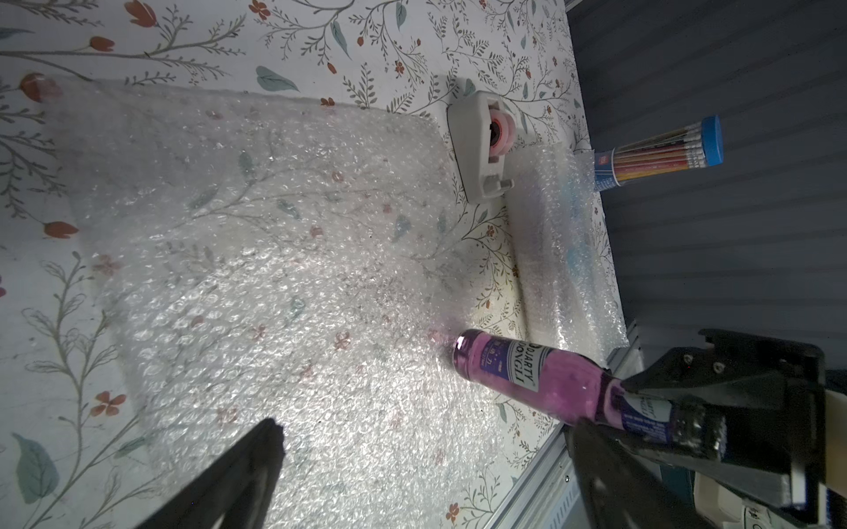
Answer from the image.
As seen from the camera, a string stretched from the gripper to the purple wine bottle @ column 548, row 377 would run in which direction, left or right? right
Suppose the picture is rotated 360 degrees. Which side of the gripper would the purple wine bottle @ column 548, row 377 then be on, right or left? right
